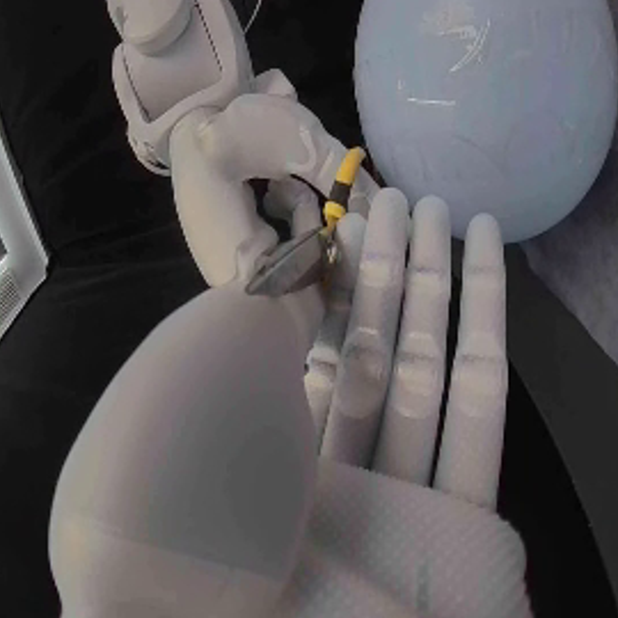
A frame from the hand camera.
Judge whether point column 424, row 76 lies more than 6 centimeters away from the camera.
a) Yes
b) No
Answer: a
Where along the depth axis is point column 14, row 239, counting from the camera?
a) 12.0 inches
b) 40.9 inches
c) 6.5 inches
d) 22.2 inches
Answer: b
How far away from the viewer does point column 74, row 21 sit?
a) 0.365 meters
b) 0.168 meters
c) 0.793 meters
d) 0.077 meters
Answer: c
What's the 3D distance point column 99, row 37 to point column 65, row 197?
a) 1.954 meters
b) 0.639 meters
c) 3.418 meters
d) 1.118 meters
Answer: b
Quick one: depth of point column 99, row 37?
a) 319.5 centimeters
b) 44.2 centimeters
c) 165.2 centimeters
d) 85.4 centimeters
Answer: d
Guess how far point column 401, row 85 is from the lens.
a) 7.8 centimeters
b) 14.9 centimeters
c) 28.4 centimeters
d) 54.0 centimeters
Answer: b
